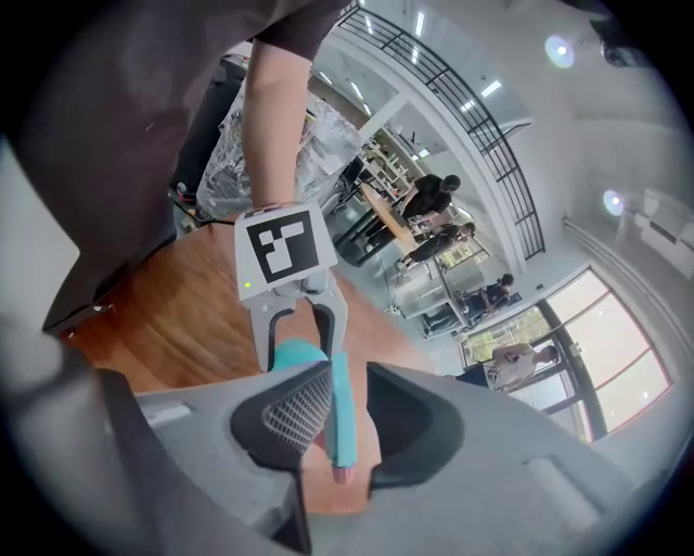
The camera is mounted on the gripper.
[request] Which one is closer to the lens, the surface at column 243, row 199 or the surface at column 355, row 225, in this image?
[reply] the surface at column 243, row 199
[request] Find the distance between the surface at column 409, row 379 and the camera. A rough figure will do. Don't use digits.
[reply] eight centimetres
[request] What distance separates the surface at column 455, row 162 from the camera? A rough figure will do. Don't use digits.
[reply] two hundred sixty-one centimetres
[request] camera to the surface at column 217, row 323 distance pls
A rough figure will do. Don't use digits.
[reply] twenty-four centimetres
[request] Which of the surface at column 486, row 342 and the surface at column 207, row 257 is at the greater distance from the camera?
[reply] the surface at column 486, row 342
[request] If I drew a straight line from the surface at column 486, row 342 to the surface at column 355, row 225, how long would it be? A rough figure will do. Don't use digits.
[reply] four hundred fourteen centimetres
